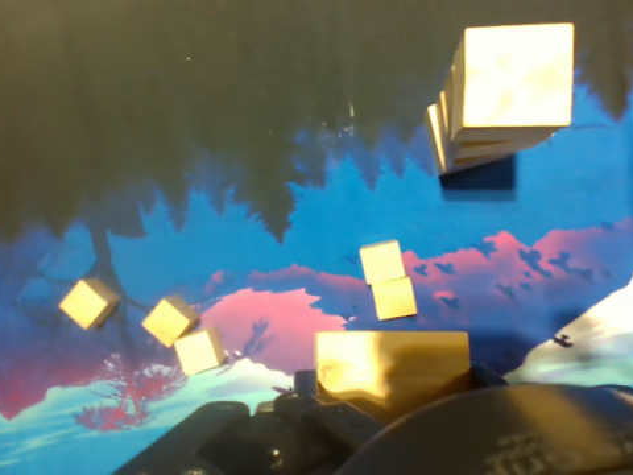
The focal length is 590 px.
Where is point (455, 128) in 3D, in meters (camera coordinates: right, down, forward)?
(0.075, -0.059, 0.327)

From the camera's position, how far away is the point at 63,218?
1.707 feet

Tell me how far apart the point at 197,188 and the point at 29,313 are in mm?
190

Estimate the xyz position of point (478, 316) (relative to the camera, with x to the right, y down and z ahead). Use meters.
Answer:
(0.132, 0.064, 0.495)

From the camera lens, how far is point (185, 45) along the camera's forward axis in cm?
50.8

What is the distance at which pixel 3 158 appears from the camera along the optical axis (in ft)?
1.72

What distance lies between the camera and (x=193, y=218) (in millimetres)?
511

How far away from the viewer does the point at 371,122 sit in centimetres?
49.7

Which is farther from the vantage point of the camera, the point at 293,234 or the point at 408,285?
the point at 293,234

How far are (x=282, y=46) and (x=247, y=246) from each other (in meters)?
0.17

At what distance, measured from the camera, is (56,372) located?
524 millimetres

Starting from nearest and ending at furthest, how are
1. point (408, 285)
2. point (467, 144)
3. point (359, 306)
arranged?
point (467, 144), point (408, 285), point (359, 306)

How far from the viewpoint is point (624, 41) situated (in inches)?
18.85

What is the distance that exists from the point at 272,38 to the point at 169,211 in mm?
171

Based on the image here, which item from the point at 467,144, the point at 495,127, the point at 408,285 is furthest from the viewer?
the point at 408,285

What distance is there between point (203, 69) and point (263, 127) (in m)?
0.07

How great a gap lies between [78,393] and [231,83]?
30.4cm

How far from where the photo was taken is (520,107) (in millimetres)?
298

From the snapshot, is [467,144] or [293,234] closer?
[467,144]

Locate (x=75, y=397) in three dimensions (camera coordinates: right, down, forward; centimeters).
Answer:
(-21.4, 14.3, 52.3)

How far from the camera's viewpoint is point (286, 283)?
0.51 m

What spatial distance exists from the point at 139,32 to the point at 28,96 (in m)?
0.12

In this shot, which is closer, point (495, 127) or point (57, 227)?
point (495, 127)
